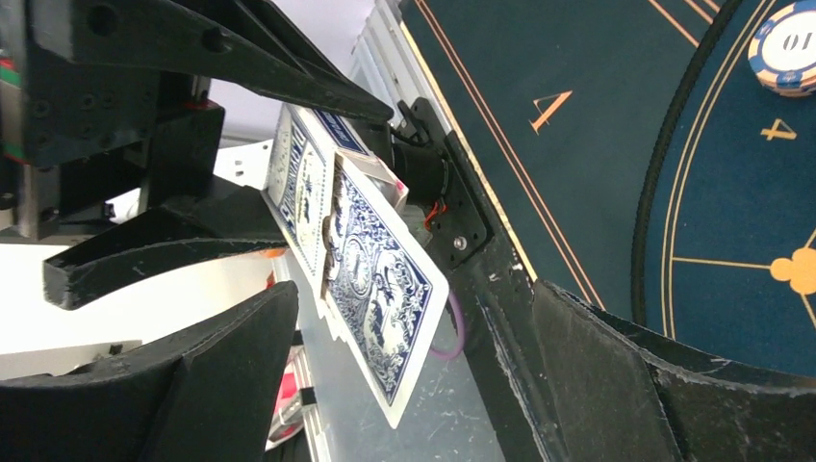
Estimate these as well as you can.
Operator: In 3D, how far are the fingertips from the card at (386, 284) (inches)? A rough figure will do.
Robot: 1 inch.
